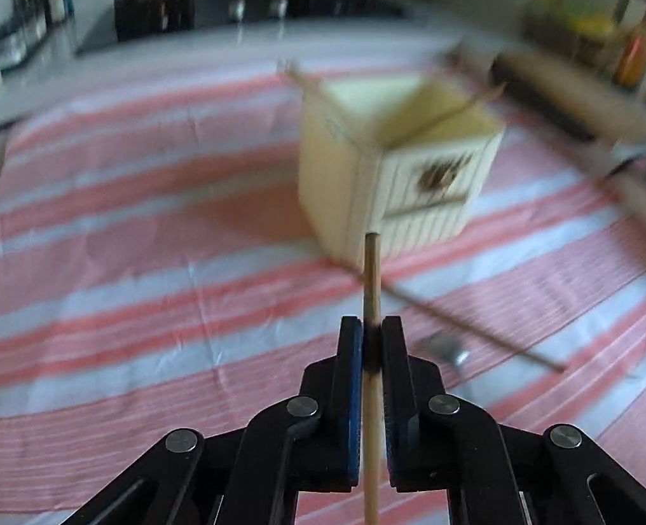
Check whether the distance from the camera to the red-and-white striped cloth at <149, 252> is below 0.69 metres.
yep
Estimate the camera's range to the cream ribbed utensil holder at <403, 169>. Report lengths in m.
0.290
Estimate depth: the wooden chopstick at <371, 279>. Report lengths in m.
0.143
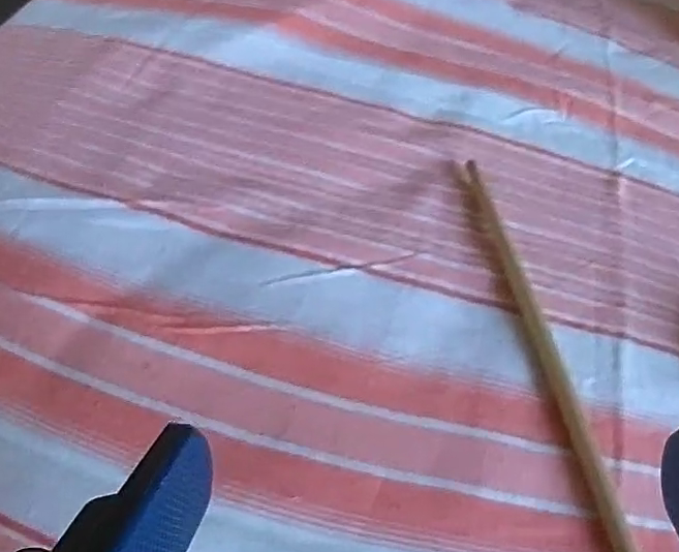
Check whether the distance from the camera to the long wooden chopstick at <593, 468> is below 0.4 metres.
yep
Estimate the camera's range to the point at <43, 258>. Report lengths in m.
0.190
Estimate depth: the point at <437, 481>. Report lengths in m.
0.162
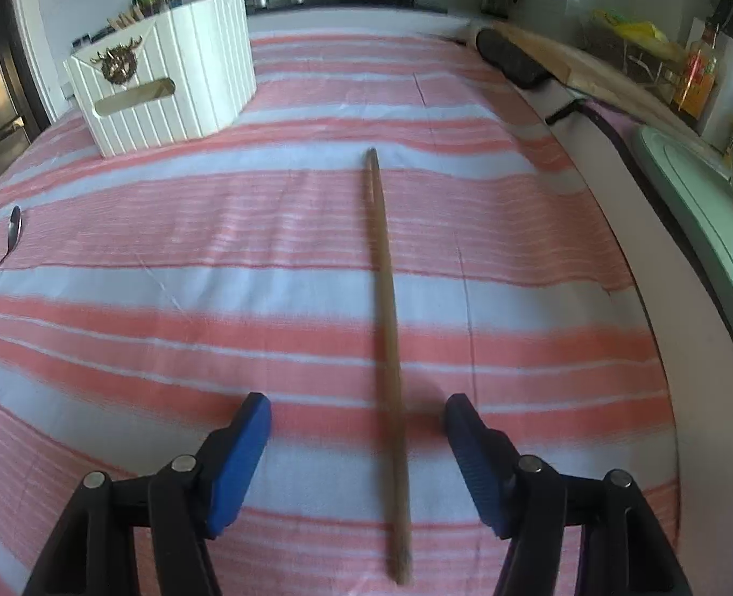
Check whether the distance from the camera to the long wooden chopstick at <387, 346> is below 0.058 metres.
nope
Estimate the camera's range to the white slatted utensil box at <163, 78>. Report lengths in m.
0.183
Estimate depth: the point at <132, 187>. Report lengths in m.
0.202
